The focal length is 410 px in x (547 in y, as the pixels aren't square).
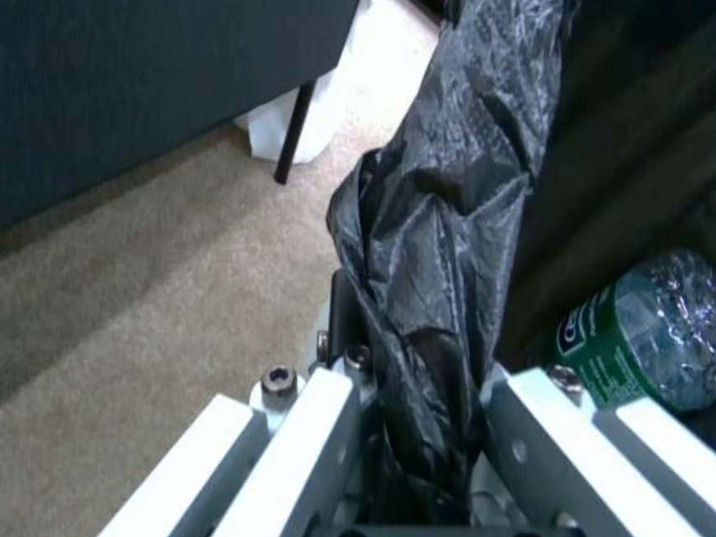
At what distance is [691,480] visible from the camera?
0.219 feet

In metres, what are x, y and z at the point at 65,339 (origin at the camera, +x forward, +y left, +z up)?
(0.450, 0.329, -0.060)

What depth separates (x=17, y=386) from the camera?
1.331ft

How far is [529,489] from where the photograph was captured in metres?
0.083

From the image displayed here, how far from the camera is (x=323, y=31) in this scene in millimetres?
576

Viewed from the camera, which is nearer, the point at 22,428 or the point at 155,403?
the point at 22,428

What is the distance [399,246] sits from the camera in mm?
105

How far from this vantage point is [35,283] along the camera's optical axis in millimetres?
465

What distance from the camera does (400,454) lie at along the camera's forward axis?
0.097 m

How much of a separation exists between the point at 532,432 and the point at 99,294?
0.545m

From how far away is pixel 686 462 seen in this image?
0.227 feet

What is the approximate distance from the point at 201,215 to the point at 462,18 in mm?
596

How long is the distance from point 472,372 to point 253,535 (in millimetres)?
57

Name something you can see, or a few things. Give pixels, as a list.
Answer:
- bottle (654,336)

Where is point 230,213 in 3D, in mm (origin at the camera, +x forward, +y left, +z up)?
(671, 211, 70)

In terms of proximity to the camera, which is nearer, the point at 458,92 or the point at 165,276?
the point at 458,92

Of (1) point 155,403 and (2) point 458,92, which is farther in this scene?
(1) point 155,403
